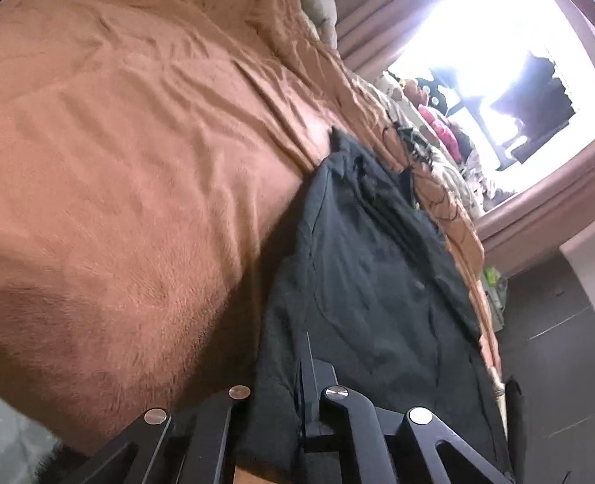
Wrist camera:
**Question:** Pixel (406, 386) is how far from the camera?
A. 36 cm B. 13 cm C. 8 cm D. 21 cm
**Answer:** D

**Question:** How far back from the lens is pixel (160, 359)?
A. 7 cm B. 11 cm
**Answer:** B

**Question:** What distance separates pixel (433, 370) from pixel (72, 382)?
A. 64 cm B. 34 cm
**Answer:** B

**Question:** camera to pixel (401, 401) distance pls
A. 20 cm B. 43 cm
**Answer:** A

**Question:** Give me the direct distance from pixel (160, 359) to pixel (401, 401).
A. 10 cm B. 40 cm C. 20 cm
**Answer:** C

